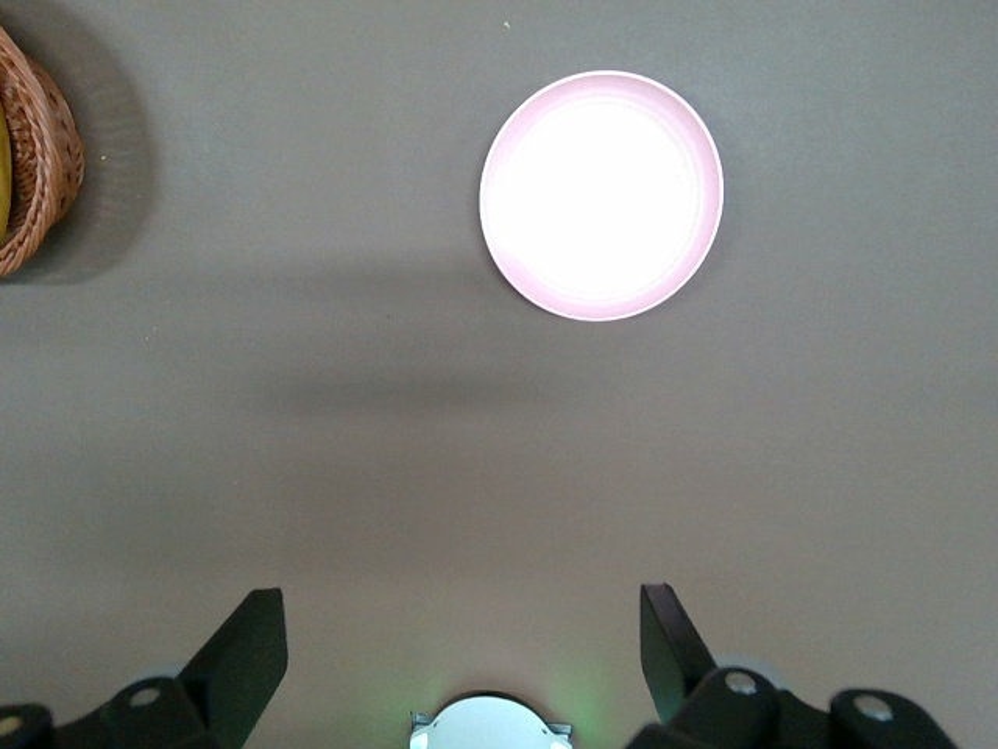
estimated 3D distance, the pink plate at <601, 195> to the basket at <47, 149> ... 44.0cm.
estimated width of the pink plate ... 19.8cm.
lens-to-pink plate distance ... 50.3cm.
